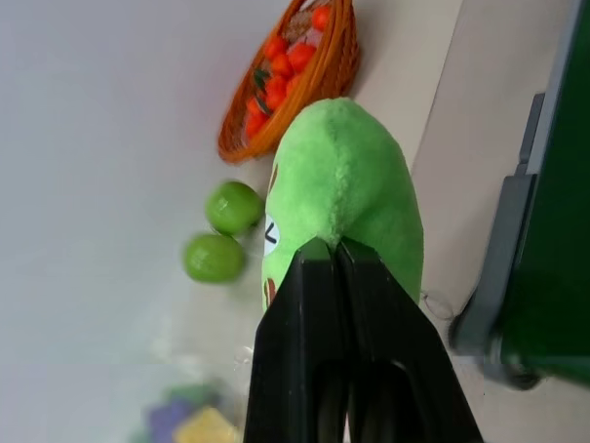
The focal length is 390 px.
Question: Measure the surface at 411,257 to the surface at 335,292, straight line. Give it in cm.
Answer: The direct distance between the surface at 411,257 and the surface at 335,292 works out to 5.0 centimeters.

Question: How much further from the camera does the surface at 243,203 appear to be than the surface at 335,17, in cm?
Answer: With the surface at 335,17 set to zero depth, the surface at 243,203 sits at 10.5 centimeters.

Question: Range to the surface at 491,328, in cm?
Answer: The surface at 491,328 appears at a camera distance of 16.5 centimeters.

